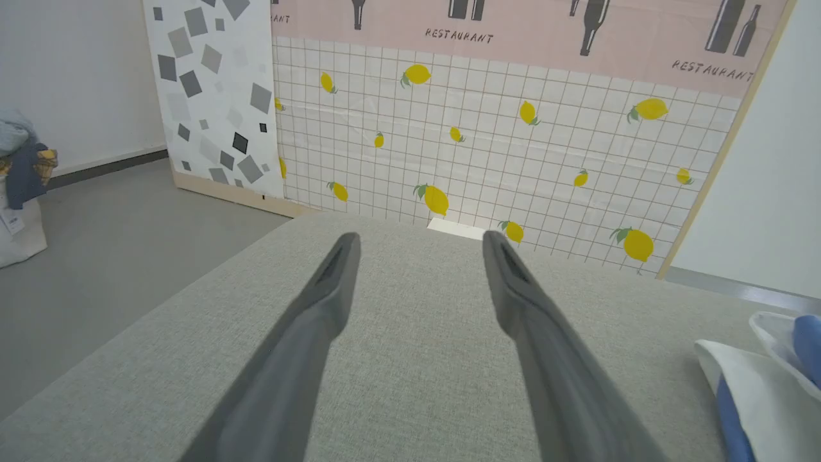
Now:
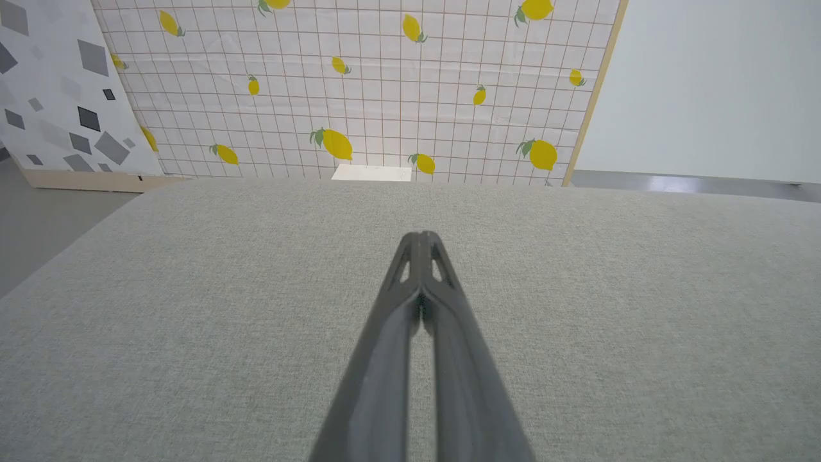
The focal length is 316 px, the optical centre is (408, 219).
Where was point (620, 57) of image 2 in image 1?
[731, 162]
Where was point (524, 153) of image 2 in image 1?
[619, 239]
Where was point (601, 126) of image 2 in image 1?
[703, 226]
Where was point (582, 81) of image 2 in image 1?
[690, 180]
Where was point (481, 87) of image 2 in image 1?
[584, 171]
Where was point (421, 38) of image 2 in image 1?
[534, 122]
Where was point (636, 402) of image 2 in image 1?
out of view
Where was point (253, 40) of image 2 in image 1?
[389, 104]
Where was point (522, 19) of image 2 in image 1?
[635, 117]
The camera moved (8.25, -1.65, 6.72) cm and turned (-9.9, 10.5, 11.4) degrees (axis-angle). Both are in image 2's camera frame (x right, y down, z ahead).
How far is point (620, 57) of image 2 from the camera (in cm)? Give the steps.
Match in image 1: (731, 162)
Lens distortion: too large to triangulate
Depth ≈ 91.3 cm
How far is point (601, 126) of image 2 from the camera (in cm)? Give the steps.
Match in image 1: (703, 226)
Lens distortion: too large to triangulate
Depth ≈ 103.8 cm
